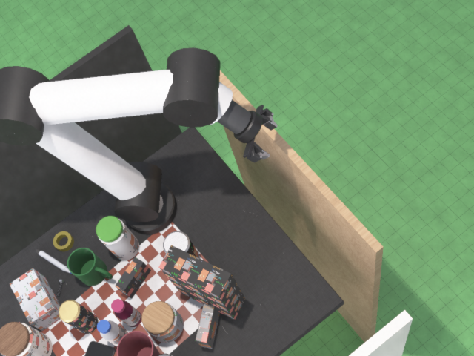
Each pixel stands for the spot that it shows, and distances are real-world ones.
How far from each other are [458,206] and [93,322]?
1463mm

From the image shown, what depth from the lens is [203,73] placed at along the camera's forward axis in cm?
135.0

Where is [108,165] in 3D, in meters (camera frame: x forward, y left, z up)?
(1.577, 0.289, 0.029)

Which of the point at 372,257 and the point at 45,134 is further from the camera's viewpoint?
the point at 372,257

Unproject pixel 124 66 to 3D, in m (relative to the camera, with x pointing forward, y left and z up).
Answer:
(1.932, 0.311, 0.307)

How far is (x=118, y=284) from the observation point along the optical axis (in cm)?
170.9

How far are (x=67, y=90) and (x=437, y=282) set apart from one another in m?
1.616

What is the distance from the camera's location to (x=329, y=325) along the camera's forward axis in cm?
246.7

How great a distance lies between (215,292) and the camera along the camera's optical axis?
4.959 feet

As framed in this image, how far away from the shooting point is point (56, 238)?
184.6 centimetres

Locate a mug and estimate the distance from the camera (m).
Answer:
(84, 264), 1.819 m

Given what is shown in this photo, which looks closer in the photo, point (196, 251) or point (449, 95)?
point (196, 251)

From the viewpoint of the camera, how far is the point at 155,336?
1.635 m

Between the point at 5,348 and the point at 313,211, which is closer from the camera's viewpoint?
the point at 5,348

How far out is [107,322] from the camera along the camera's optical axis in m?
1.614

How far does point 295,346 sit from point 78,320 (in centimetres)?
102.9

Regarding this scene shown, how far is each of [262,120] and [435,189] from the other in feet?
4.480

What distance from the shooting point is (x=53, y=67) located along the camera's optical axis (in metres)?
3.130
